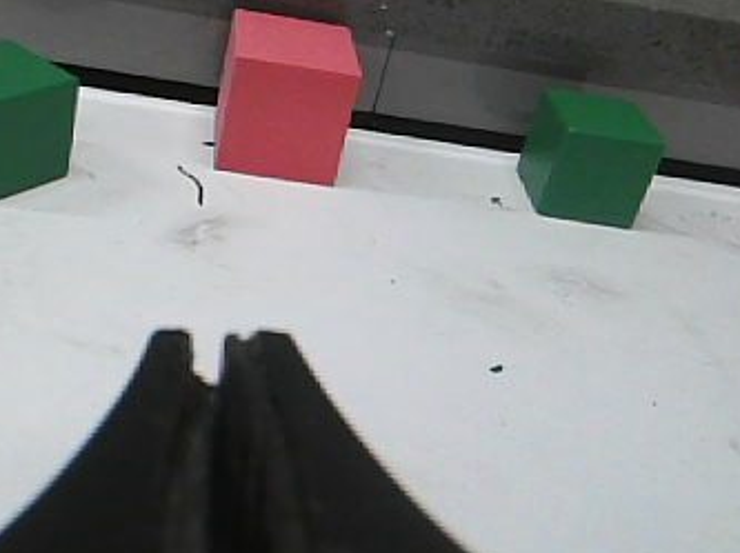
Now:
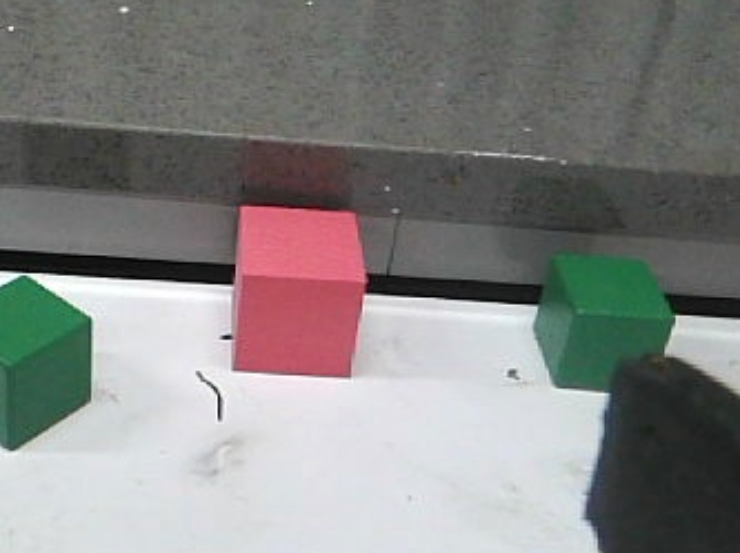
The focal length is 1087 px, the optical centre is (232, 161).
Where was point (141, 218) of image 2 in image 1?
[128, 23]
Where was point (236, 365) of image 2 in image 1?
[219, 163]
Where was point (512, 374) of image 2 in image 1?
[495, 201]
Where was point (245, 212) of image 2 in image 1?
[239, 14]
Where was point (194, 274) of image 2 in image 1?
[177, 92]
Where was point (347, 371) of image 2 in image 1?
[331, 180]
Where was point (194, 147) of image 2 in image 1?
out of view
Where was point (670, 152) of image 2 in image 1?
out of view
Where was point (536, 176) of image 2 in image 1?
[534, 5]
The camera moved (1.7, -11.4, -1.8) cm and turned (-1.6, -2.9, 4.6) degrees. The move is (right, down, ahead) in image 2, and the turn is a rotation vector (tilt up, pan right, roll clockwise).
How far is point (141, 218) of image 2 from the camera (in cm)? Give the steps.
Match in image 1: (128, 23)
Lens distortion: small
Without the rotation = (128, 23) rotated by (1.6, 2.9, -4.6) degrees = (171, -1)
Disparity in y = -1 - 218 = -219 px
Pixels from centre = -1 - 161 = -162 px
Depth = (focal length × move down - pixels from centre × move ahead) / disparity = (1087 × (-11.4) - (-162) × (-1.8)) / (-219) = (-12391.8 - 291.6) / (-219) = -12683.4 / (-219) = 57.9 cm
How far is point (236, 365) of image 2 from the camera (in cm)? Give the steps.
Match in image 1: (219, 163)
Lens distortion: small
Without the rotation = (219, 163) rotated by (1.6, 2.9, -4.6) degrees = (273, 131)
Disparity in y = 131 - 365 = -234 px
Pixels from centre = 131 - 161 = -30 px
Depth = (focal length × move down - pixels from centre × move ahead) / disparity = (1087 × (-11.4) - (-30) × (-1.8)) / (-234) = (-12391.8 - 54) / (-234) = -12445.8 / (-234) = 53.2 cm
